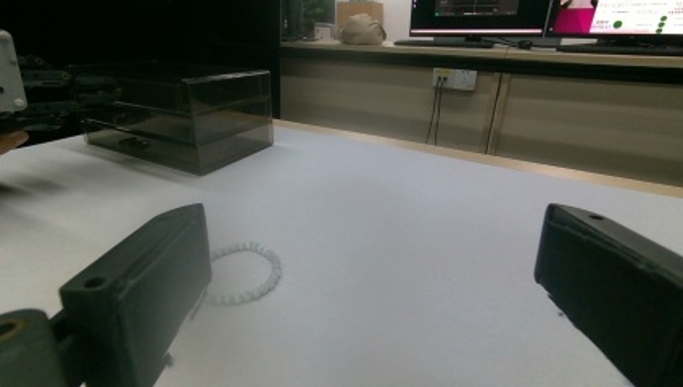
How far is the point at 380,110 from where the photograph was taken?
1596 mm

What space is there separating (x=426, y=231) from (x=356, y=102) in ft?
4.65

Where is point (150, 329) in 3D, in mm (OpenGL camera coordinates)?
(-34, -24, -62)

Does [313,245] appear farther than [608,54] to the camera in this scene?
No

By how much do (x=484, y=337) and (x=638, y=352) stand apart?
5.70 inches

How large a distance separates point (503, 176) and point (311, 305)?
0.29 metres

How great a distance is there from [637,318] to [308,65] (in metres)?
1.75

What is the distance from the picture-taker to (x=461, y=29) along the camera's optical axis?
167.6 centimetres

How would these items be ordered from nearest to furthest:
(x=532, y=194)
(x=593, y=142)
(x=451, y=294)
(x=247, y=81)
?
(x=451, y=294)
(x=532, y=194)
(x=247, y=81)
(x=593, y=142)

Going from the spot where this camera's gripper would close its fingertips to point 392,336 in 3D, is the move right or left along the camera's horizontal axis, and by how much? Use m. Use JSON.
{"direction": "right", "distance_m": 0.020}

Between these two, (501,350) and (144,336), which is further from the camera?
(501,350)

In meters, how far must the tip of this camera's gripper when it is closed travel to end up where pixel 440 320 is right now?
0.13

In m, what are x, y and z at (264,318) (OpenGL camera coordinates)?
(-0.045, -0.074, -0.206)

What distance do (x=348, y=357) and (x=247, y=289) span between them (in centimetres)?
8.2

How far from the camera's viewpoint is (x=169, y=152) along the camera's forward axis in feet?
1.32

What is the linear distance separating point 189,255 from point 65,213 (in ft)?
1.04

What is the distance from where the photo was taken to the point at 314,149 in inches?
18.83

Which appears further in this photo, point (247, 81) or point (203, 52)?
point (203, 52)

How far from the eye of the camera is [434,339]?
0.20m

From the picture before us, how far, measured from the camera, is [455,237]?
0.948ft

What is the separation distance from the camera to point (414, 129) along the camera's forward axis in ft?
5.11

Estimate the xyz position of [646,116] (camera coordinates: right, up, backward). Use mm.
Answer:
(1052, 262, -1196)

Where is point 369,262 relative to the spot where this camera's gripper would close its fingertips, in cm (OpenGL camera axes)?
(1.2, -4.4, -14.4)

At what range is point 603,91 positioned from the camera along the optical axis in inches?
48.26

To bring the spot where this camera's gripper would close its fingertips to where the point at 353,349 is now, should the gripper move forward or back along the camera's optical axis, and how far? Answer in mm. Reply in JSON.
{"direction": "forward", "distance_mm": 76}

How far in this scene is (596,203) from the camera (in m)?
0.35

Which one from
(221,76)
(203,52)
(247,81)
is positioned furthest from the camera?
(203,52)
